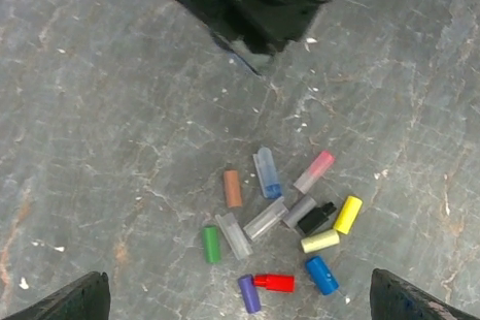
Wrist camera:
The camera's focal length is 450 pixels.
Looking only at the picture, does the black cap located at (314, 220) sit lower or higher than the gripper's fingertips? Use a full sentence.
In the picture, the black cap located at (314, 220) appears higher than the gripper's fingertips.
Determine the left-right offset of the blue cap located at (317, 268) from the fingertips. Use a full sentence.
For the fingers to line up with the blue cap located at (317, 268), the hand should shift 6.3cm to the right.
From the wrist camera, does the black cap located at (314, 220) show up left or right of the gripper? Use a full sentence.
Aligning the TCP with the black cap located at (314, 220) requires a shift to the right.
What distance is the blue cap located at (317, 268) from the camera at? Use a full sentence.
The blue cap located at (317, 268) appears at a camera distance of 36.4cm.
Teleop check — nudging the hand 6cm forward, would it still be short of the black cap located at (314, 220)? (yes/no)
yes
